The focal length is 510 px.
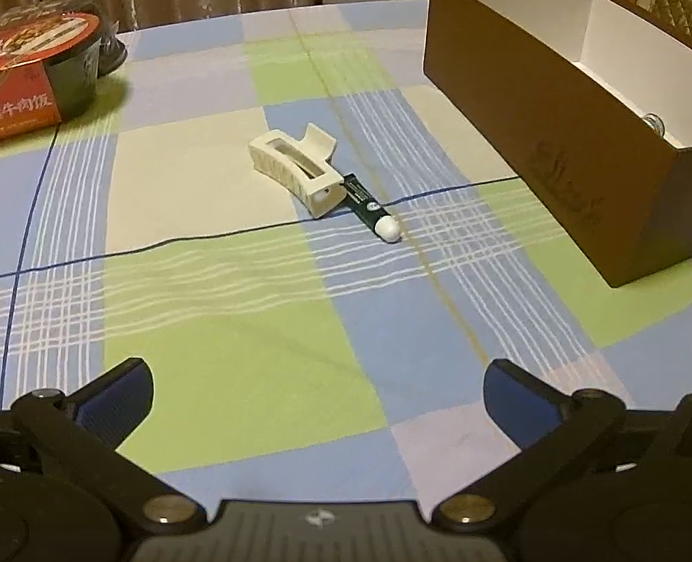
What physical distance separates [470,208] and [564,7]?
0.35 metres

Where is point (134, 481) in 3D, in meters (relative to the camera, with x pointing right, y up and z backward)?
(-0.032, -0.031, -0.068)

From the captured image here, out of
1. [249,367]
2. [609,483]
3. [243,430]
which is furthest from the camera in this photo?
[249,367]

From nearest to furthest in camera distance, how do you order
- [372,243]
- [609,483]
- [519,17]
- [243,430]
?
[609,483], [243,430], [372,243], [519,17]

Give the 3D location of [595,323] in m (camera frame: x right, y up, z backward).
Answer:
(0.166, -0.031, -0.309)

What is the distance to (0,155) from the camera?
416 mm

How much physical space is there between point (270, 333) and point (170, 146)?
23.0 centimetres

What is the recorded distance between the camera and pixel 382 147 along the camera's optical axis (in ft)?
1.43

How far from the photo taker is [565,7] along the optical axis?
0.52 metres

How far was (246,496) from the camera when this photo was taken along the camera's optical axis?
0.23m

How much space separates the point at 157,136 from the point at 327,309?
257mm

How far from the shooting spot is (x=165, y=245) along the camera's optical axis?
348 millimetres

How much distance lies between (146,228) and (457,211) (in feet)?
0.78

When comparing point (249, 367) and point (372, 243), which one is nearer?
point (249, 367)

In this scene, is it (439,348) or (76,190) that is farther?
(76,190)

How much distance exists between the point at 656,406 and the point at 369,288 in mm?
202

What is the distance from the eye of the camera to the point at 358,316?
31.2 centimetres

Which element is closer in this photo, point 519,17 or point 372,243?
point 372,243

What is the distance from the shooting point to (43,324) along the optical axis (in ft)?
0.96

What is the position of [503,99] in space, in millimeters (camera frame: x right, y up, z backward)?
(138, 154, -404)

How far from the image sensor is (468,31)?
42.2cm

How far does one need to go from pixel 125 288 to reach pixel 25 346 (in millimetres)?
80

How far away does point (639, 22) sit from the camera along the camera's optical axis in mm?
462
